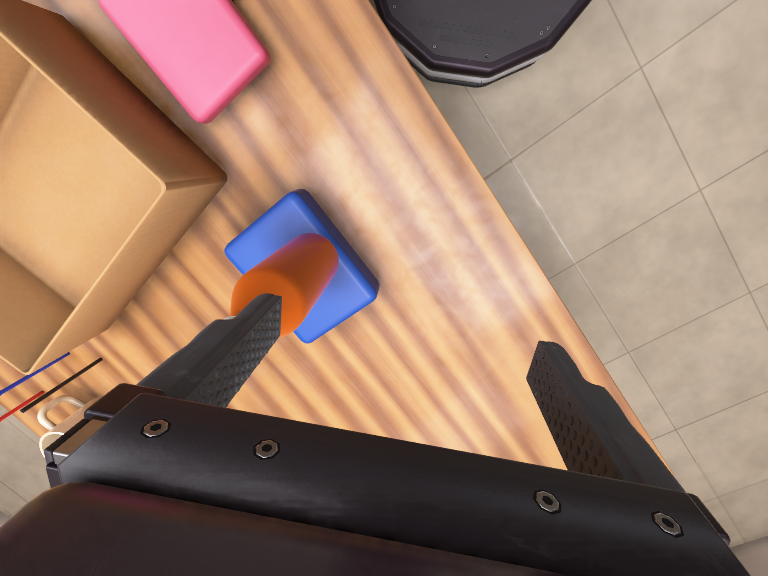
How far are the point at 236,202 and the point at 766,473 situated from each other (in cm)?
208.4

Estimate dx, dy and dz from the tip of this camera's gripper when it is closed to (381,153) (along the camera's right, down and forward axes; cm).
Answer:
(-1.2, -18.8, 29.5)

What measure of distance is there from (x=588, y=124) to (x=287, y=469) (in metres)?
1.27

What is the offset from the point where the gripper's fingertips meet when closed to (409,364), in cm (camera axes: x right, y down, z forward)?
(2.9, 9.4, 39.8)

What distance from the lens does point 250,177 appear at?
0.48 m

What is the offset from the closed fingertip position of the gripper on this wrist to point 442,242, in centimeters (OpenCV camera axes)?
(6.8, -8.2, 32.7)

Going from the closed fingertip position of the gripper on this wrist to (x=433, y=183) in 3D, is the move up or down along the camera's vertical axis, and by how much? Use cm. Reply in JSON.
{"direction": "up", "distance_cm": 15.3}

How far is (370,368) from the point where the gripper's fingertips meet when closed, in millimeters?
420

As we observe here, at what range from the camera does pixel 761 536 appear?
1.54 m

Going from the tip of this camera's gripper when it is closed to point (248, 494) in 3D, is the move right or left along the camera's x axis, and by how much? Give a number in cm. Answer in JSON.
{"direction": "left", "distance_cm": 3.1}

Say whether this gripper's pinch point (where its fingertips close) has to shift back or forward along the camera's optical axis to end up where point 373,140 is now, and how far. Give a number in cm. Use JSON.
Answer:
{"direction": "forward", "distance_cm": 29.0}

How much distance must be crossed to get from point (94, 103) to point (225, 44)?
0.478 ft

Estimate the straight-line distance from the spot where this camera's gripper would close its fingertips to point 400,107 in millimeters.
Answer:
361

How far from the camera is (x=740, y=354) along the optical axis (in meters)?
1.27

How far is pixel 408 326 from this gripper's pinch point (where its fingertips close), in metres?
0.38

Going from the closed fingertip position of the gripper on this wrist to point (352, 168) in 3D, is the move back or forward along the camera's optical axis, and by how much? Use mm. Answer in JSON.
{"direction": "forward", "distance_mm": 304}

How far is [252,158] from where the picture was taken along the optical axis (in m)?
0.47

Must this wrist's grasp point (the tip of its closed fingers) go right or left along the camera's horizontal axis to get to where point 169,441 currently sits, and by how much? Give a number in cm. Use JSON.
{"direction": "left", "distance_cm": 4.7}

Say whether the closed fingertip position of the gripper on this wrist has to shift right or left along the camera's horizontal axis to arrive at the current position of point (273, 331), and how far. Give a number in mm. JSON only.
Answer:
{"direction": "left", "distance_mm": 56}

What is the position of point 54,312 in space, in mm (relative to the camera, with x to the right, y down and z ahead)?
(-485, 36, 544)
